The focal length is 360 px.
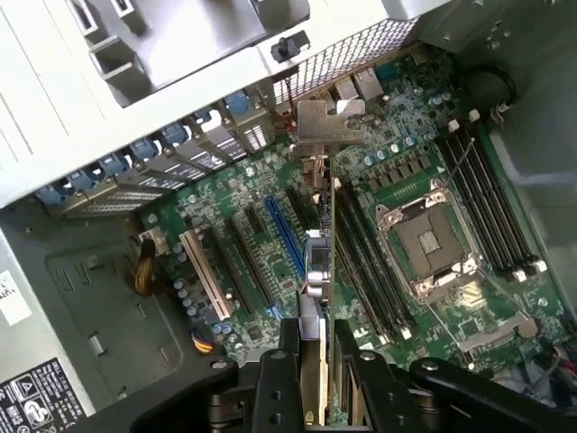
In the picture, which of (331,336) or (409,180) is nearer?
(331,336)

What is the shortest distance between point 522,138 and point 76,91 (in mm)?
406

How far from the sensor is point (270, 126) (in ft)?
0.854

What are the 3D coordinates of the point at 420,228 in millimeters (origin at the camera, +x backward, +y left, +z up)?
(-323, -121, -7)

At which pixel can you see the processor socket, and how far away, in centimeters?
(424, 238), 32.4 centimeters

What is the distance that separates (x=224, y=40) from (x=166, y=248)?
0.204m

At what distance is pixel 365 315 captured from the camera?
0.329m

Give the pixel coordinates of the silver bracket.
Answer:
(327,121)

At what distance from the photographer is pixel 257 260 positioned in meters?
0.327

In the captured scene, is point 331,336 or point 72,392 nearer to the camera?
point 331,336

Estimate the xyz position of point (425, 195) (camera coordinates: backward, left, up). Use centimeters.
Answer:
(-31.9, -12.4, 2.3)

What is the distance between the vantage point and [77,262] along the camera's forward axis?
0.227m

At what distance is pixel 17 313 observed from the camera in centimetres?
18.3

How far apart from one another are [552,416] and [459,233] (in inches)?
10.59

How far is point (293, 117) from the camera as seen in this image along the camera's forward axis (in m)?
0.306

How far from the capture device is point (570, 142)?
0.802 feet

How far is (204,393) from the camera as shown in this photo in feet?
0.300

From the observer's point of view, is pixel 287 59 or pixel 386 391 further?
pixel 287 59

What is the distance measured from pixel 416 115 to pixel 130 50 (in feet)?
0.870
